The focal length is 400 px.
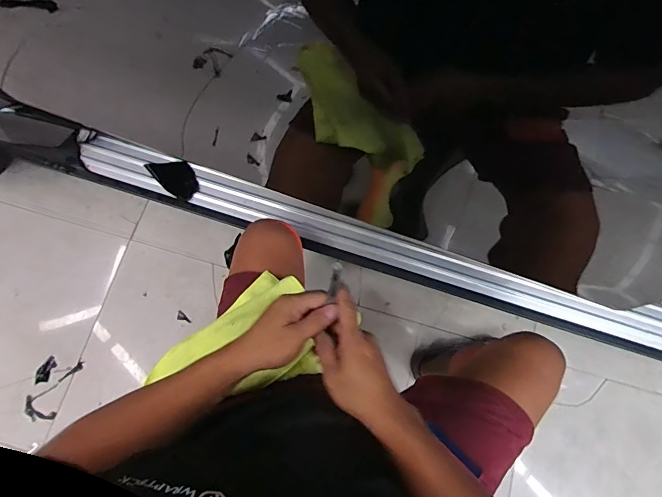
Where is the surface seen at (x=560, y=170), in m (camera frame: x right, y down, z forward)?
(0.368, -0.126, 0.644)

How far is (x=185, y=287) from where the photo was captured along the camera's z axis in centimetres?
118.0

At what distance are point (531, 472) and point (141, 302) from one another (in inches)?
46.44

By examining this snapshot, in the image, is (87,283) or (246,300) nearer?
(246,300)

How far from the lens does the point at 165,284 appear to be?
1.189 metres

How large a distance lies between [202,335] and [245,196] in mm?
404

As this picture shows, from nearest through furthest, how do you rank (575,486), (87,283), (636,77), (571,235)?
1. (636,77)
2. (571,235)
3. (575,486)
4. (87,283)

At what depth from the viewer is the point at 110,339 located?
1138 mm

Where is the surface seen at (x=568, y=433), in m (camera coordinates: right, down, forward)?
(0.643, 0.502, 1.088)

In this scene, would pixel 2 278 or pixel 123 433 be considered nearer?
pixel 123 433

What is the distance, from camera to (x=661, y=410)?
3.492ft

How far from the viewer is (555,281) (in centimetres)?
68.8

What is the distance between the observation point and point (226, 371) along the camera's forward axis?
0.433 metres

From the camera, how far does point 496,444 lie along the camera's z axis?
0.588m

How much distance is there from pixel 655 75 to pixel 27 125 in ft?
3.820

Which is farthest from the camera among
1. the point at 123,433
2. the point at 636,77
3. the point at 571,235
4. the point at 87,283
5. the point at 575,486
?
the point at 87,283

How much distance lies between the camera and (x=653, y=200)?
1.249 metres

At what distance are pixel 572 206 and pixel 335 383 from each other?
513 millimetres

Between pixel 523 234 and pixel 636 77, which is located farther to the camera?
pixel 523 234

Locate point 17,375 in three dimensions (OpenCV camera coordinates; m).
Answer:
(-0.892, 0.361, 1.143)

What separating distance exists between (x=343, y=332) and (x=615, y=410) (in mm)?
1051

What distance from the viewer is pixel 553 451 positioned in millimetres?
1082

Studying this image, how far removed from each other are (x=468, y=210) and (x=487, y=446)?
74.1 cm
